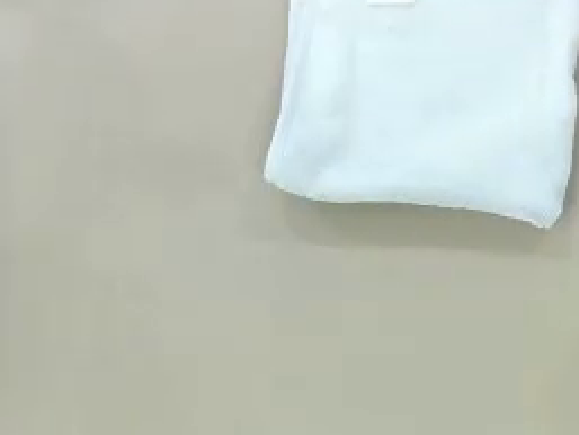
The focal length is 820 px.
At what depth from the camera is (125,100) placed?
0.566 metres

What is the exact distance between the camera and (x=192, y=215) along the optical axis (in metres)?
0.534

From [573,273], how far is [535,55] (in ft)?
0.442

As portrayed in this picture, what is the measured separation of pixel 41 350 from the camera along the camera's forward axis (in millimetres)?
542

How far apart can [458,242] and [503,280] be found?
0.118 ft

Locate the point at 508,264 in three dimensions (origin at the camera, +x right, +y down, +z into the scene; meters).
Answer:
(0.131, 0.027, 0.478)

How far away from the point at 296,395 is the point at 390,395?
5.9 cm

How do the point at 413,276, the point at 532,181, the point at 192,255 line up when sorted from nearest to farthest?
the point at 532,181, the point at 413,276, the point at 192,255

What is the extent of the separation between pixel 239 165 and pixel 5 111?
7.73 inches

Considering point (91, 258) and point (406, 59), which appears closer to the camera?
point (406, 59)

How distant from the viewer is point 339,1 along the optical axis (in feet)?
1.727

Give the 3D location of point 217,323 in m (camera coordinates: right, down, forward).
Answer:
(-0.046, 0.066, 0.514)

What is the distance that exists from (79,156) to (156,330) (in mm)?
138

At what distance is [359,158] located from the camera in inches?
18.92

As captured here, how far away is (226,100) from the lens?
54.6 centimetres

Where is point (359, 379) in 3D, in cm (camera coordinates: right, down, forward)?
(4.2, 9.8, 48.5)

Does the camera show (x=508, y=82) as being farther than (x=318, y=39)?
No

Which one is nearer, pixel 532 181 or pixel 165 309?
pixel 532 181

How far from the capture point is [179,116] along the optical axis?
55.3 centimetres

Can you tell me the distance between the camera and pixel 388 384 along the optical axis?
480mm

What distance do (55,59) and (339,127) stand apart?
0.774 feet

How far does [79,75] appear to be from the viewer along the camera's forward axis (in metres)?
0.580

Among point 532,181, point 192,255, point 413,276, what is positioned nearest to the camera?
point 532,181
